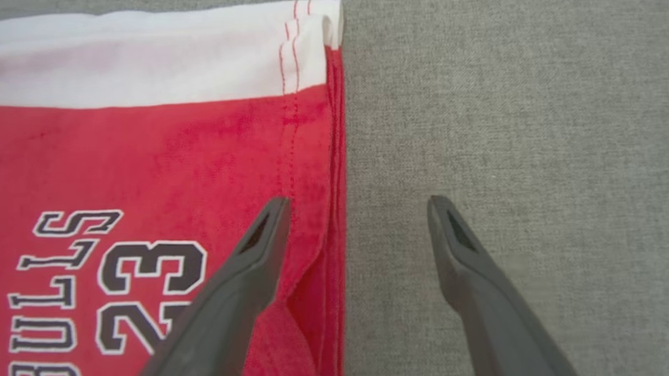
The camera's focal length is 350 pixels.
Please tell me the depth of the point at <380, 206> as seen from the camera. Give it in mm. Answer in JSON.
Answer: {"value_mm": 118}
What's the range from the camera to the point at <294, 81> in mm? Answer in JSON.
Answer: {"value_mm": 119}
How far do you reckon the point at <108, 238> is from the point at <366, 144> in mm? Answer in JSON.
Answer: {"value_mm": 89}
Where along the depth axis is the point at <624, 186>, counting from the camera in mm? Answer in JSON.
Answer: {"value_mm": 109}
What's the distance from my viewpoint to the point at <366, 144> in mm? Answer in JSON.
Answer: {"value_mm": 123}
Looking at this photo, what's the depth of the point at <97, 335> in mm? Answer in JSON.
Answer: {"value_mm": 110}
Quick check: how far is the point at <380, 206> from the point at <624, 186> in mm? Answer in JSON.
Answer: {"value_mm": 85}
